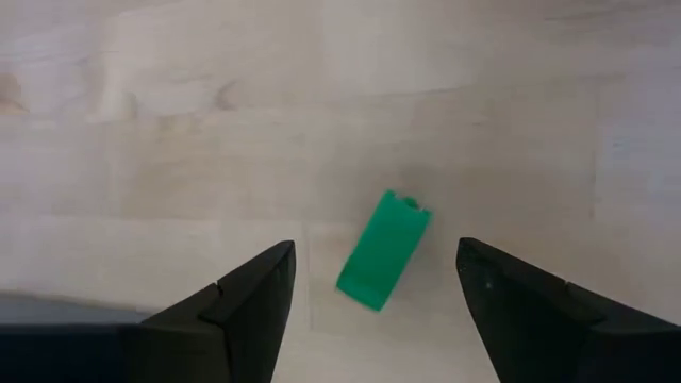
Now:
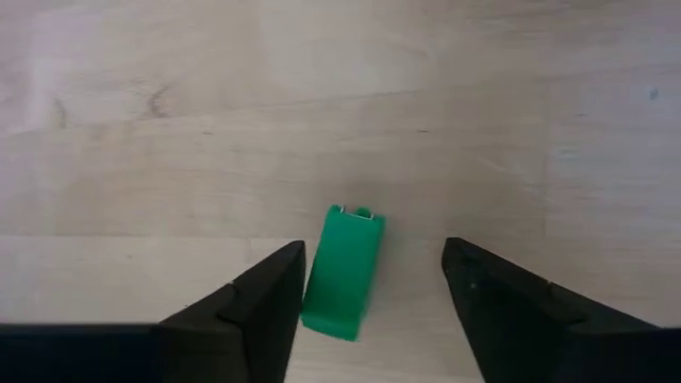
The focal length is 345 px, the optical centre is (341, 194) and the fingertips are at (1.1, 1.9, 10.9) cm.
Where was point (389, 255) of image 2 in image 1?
[433, 240]
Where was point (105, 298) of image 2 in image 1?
[163, 275]
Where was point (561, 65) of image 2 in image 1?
[617, 65]
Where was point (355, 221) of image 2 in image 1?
[403, 210]
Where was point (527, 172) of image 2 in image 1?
[576, 164]
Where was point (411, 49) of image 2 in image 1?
[468, 49]
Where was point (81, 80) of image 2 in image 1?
[154, 76]
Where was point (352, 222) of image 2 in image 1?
[400, 211]
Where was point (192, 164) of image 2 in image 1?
[253, 153]
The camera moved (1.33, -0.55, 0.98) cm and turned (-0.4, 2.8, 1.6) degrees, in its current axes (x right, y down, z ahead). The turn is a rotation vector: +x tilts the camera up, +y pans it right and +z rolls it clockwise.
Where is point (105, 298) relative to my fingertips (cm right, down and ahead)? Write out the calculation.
In image 1: (163, 275)
Lens distortion: small
Without the rotation = (163, 275) rotated by (0.4, -2.8, -1.6) degrees = (144, 280)
Parallax in x = 144 - 105 = 39 px
Pixels from centre = 144 - 341 = -197 px
Depth = (focal length × move right - pixels from centre × move ahead) / parallax = (345 × 1.33 - (-197) × 0.98) / 39 = (458.85 - (-193.06)) / 39 = 651.91 / 39 = 16.7 cm
Right of the camera ≈ -11.6 cm
Down from the camera ≈ 5.1 cm
From the fingertips = (right, down, depth) - fingertips = (-11.6, 5.1, 16.7) - (1.1, 1.9, 10.9) = (-12.7, 3.2, 5.8) cm
Between the fingers? no
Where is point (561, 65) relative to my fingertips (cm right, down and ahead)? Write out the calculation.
In image 1: (617, 65)
Lens distortion: small
Without the rotation = (617, 65) rotated by (0.4, -2.8, -1.6) degrees = (587, 60)
Parallax in x = 587 - 561 = 26 px
Pixels from centre = 587 - 341 = 246 px
Depth = (focal length × move right - pixels from centre × move ahead) / parallax = (345 × 1.33 - 246 × 0.98) / 26 = (458.85 - 241.08) / 26 = 217.77 / 26 = 8.4 cm
Right of the camera = (x - centre x) × depth / focal length = (561 - 341) × 8.4 / 345 = 5.4 cm
Down from the camera = (y - centre y) × depth / focal length = (65 - 194) × 8.4 / 345 = -3.1 cm
From the fingertips = (right, down, depth) - fingertips = (5.4, -3.1, 8.4) - (1.1, 1.9, 10.9) = (4.3, -5.0, -2.5) cm
Between the fingers? no
